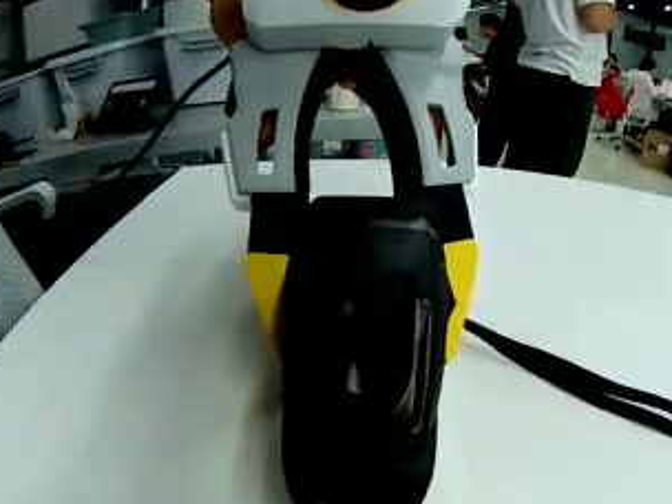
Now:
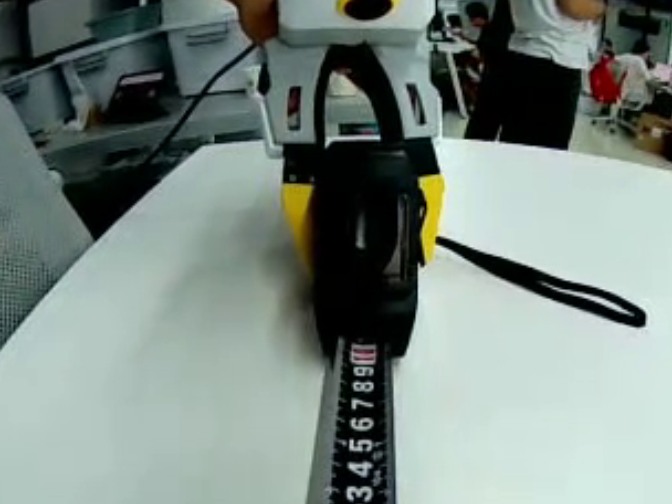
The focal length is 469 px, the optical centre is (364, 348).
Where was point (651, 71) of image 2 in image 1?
[657, 88]
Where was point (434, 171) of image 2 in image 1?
[466, 234]
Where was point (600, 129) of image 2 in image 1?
[604, 145]
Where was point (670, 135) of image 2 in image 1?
out of view
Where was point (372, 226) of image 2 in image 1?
[372, 347]
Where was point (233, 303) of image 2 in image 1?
[189, 404]
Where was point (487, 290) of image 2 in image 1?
[519, 389]
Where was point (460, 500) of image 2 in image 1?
out of view
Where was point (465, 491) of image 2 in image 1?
out of view
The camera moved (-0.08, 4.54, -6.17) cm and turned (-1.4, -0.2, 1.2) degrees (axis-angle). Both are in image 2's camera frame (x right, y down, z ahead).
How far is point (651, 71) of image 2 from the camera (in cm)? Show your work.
In image 1: (657, 88)
Lens distortion: too large to triangulate
Depth ≈ 358.6 cm
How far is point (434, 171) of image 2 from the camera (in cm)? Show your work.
In image 1: (466, 234)
Lens distortion: too large to triangulate
Depth ≈ 24.4 cm
